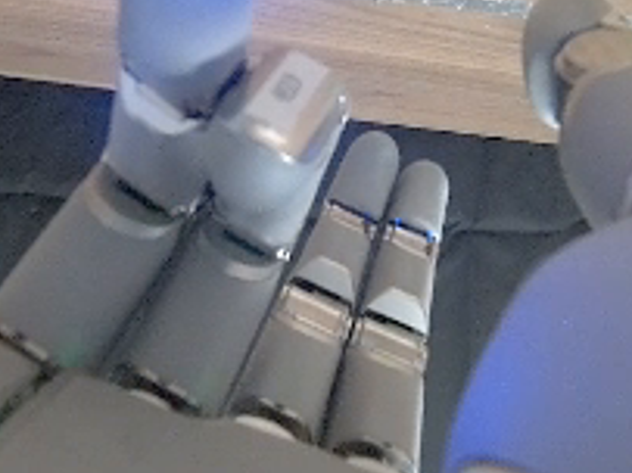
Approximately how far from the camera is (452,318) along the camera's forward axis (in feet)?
1.99

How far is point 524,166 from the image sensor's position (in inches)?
23.93

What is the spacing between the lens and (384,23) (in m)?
0.37

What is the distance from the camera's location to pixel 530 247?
0.61 metres

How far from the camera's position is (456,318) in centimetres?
60.6

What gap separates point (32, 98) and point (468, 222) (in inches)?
15.11

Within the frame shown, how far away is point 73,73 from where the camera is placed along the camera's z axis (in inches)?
20.44

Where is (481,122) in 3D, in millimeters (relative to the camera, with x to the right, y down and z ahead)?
(130, -82, 547)

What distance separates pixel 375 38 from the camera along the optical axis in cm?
39.1

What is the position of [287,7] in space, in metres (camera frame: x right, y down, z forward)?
(-0.014, -0.108, 0.357)

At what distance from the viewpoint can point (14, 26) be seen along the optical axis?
1.400ft

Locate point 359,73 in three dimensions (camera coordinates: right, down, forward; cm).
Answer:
(2.9, -9.9, 45.6)

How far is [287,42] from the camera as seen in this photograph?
1.339ft
